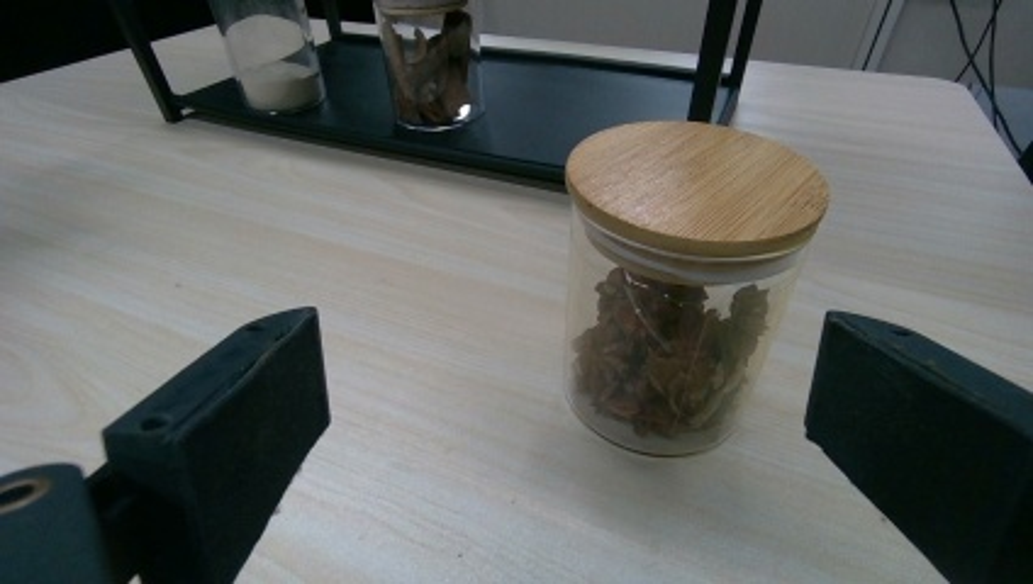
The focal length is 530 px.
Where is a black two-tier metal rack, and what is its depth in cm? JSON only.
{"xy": [556, 96], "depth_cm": 39.9}
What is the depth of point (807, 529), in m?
0.154
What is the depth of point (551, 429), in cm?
18.2
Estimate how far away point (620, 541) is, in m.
0.152
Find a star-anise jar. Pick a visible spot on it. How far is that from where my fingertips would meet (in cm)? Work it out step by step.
Where the fingertips would meet: pixel (557, 333), depth ≈ 11.2 cm
Star-anise jar: pixel (700, 200), depth ≈ 12.9 cm
Forward = object depth − fingertip depth = 12.9 − 11.2 = 1.7 cm
Right of the fingertips ≈ 3.6 cm
Down from the fingertips ≈ -3.1 cm
Total distance = √(forward² + right² + down²) = √(1.7² + 3.6² + (-3.1)²) = 5.0 cm
